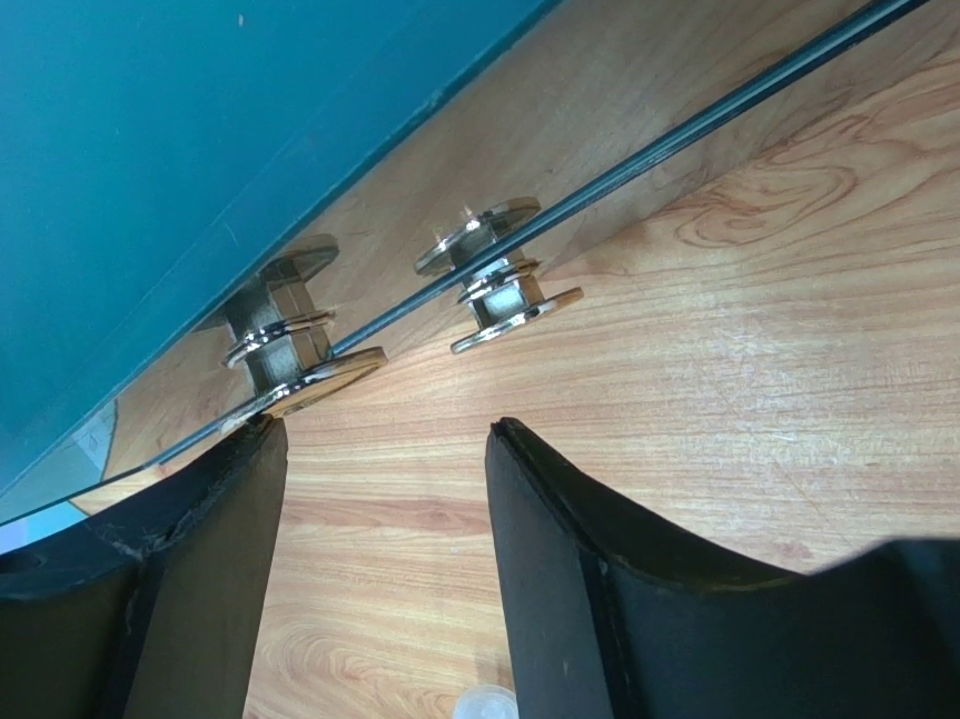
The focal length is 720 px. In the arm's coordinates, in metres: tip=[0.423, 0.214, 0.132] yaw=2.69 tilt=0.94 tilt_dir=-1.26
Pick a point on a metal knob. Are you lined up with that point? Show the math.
Metal knob: pixel (304, 350)
Where the gripper would land, going straight down: (622, 332)
Gap right in the image ≈ 0.010 m (measured in the arm's xy plane; from this camera angle, the point appears left of the landing spot)
Gap up in the image ≈ 0.024 m (measured in the arm's xy plane; from this camera angle, the point appears below the landing spot)
Image right, in the arm's axes = (cos(yaw), sin(yaw)) = (cos(2.69), sin(2.69)) = (-0.900, 0.436)
Image up, in the arm's axes = (-sin(yaw), cos(yaw)) = (-0.436, -0.900)
Move = gap right × image right + gap up × image up = 0.010 × (-0.900, 0.436) + 0.024 × (-0.436, -0.900) = (-0.019, -0.017) m
Goal = tip + move = (0.423, 0.214) + (-0.019, -0.017) = (0.404, 0.197) m
Length of the move = √((-0.019)² + (-0.017)²) = 0.025 m
Lined up (within 0.02 m)? 0.025 ≥ 0.02, so no
